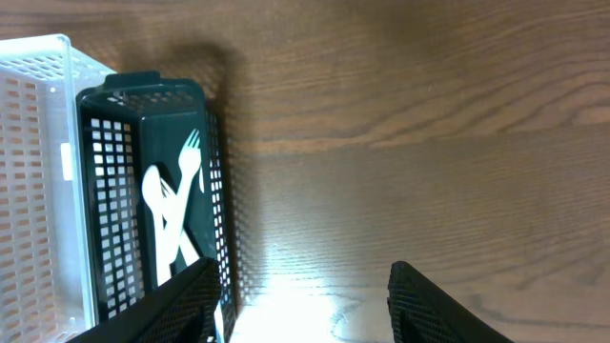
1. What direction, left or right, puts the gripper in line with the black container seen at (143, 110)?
Left
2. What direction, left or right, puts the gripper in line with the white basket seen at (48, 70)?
Left
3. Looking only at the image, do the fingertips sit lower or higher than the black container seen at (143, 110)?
Lower
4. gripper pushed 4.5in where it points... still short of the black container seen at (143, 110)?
Yep
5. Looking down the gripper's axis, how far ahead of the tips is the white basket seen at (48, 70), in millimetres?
286mm
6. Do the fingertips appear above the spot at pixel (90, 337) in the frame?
Yep
